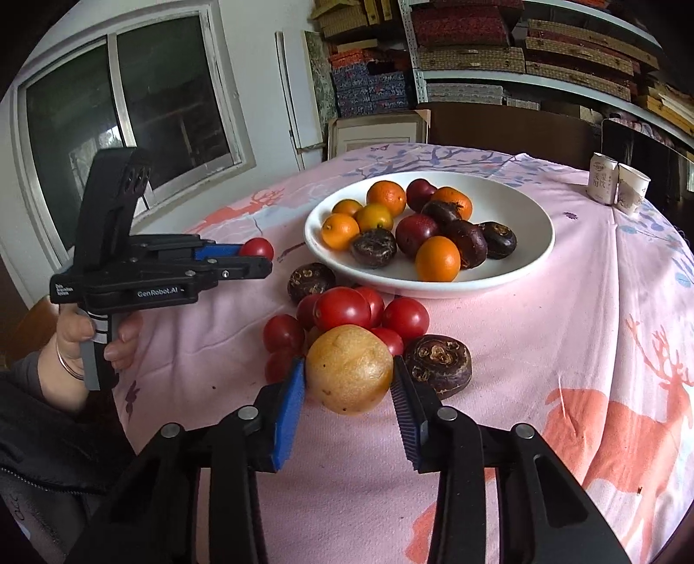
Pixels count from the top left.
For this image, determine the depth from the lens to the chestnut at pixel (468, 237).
About 18.6 centimetres

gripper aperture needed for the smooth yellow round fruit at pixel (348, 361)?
About 3.8 centimetres

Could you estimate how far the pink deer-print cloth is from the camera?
About 9.7 centimetres

